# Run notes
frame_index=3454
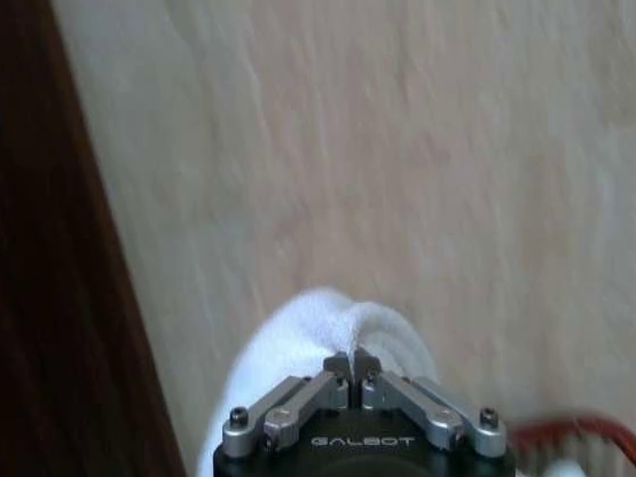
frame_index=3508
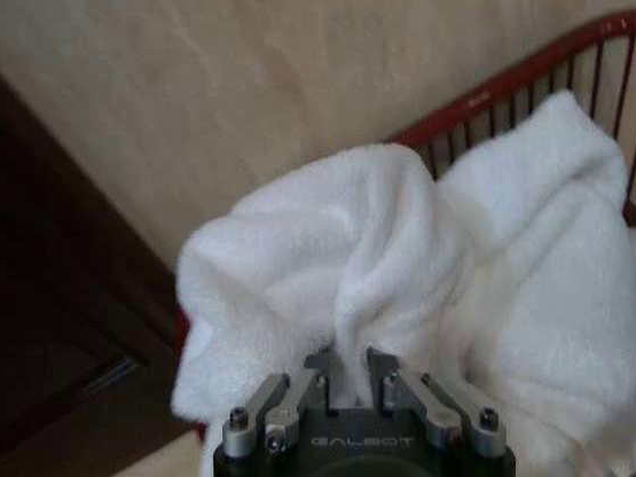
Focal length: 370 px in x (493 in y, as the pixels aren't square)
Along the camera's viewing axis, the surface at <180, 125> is twenty-six centimetres out.
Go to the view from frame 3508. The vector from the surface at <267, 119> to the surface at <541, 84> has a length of twenty-two centimetres.
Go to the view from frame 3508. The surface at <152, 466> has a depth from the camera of sixty-nine centimetres.
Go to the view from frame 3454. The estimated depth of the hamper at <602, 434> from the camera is thirty-three centimetres.
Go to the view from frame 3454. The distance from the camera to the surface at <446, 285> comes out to thirty-three centimetres.
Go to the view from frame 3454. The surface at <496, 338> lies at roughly thirty-four centimetres from the camera.
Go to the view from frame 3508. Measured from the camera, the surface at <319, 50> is twenty-five centimetres away.
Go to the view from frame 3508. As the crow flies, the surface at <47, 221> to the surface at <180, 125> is ten centimetres.
